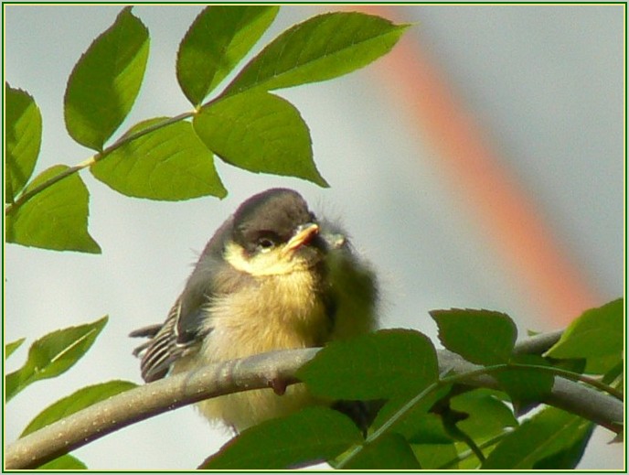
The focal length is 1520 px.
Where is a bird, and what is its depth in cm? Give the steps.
Pixel: (263, 301)
Edge pixels: (146, 382), (342, 228)
Size in pixels = sqrt((342 - 146)**2 + (382 - 228)**2) = 249 px
True size ~ 7.3 cm
Distance = focal length * true size / size in pixels = 1520 * 7.3 / 249 = 44.6 cm
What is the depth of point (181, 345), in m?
0.454
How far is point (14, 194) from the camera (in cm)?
29.2
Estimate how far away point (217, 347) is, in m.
0.438
